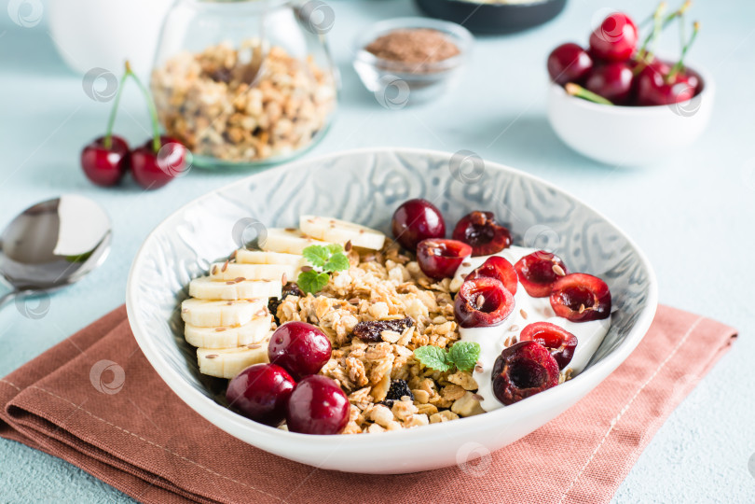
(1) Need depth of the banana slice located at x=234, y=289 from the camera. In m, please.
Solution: ~0.383 metres
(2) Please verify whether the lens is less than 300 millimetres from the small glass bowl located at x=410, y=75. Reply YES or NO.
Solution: NO
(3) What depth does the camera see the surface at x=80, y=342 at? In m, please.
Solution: ~0.414 metres
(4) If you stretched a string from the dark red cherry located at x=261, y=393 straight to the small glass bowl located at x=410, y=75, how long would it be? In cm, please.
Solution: ~28.6 centimetres
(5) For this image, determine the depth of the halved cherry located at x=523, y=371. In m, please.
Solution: ~0.345 metres
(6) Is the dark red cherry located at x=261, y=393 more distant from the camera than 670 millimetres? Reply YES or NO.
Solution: NO
